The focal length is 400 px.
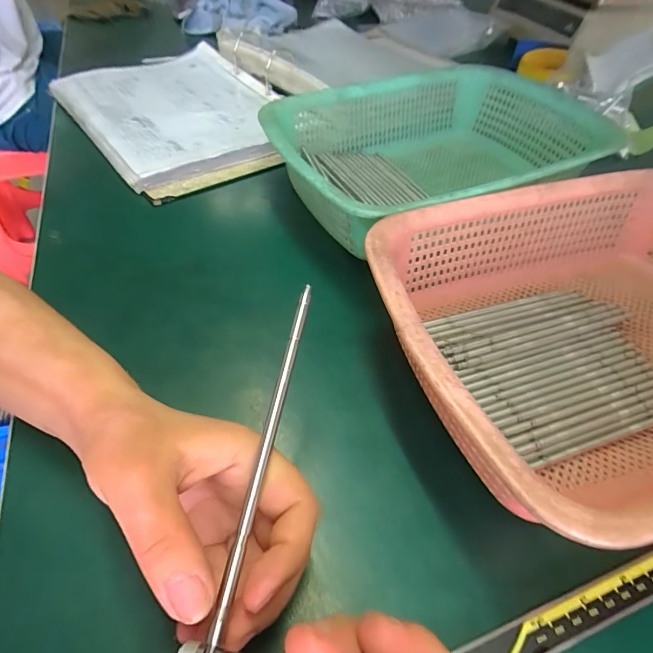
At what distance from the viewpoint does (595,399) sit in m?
0.260

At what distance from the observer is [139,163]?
0.413 meters

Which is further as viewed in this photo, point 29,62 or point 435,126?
point 29,62

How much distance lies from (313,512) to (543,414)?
16.2 centimetres

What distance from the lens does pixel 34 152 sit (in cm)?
95.1

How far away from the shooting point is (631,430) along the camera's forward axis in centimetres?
24.9

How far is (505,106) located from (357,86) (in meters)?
0.172

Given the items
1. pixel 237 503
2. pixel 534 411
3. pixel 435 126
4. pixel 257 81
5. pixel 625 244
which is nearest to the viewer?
pixel 237 503

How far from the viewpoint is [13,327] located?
0.727 feet

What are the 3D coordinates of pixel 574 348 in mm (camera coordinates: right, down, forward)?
(176, 16, 287)

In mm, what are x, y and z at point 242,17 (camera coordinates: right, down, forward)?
(-150, -557, 729)

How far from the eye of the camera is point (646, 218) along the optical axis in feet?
1.095

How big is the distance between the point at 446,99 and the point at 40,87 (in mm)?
886

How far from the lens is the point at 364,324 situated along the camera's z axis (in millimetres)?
315

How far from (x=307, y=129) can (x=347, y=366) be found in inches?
11.27

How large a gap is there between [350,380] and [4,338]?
0.672 feet

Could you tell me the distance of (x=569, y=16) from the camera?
63.9 cm

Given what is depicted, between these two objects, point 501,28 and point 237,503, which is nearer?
point 237,503

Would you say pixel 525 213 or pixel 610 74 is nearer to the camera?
pixel 525 213

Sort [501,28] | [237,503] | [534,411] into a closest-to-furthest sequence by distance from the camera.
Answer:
[237,503]
[534,411]
[501,28]

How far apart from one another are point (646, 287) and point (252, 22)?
746mm

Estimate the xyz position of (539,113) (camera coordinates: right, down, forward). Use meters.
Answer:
(0.225, -0.225, 0.428)

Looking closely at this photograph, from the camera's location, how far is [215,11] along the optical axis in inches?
29.48
